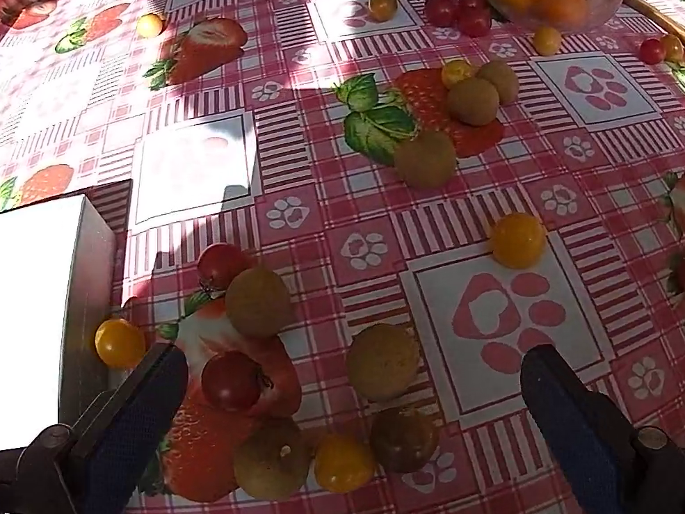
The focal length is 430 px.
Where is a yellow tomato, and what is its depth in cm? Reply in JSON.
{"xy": [343, 463], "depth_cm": 12.0}
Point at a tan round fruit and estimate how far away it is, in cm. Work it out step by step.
Pixel: (383, 359)
Opposite edges: (348, 379), (418, 344)
Size in the image = √((418 - 348)² + (379 - 344)²) = 78 px
Actual size ≈ 2.6 cm
Depth = focal length · actual size / size in the image = 430 · 2.6 / 78 = 14.3 cm
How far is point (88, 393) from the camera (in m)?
0.136
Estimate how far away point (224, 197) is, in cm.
20.3
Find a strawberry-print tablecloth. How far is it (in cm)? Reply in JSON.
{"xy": [487, 237], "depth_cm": 18.1}
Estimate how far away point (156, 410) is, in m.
0.087
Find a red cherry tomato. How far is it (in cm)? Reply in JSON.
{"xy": [231, 381], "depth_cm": 13.7}
